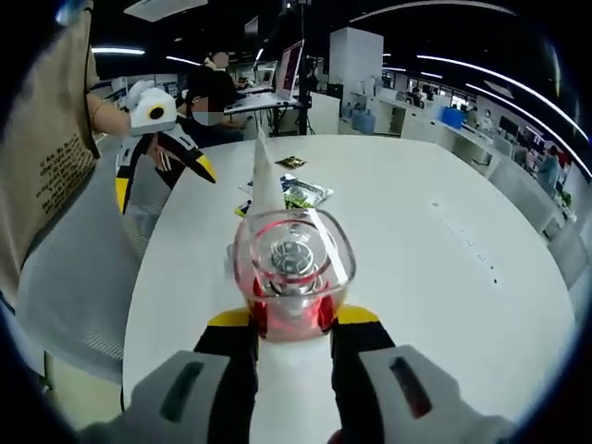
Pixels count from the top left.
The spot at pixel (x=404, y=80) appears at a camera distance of 3718 mm.
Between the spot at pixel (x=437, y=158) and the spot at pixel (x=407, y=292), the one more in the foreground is the spot at pixel (x=407, y=292).
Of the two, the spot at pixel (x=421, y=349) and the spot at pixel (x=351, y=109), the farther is the spot at pixel (x=351, y=109).
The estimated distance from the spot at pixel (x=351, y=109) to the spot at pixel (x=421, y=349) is 4117 mm.
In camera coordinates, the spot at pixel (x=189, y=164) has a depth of 266 mm.
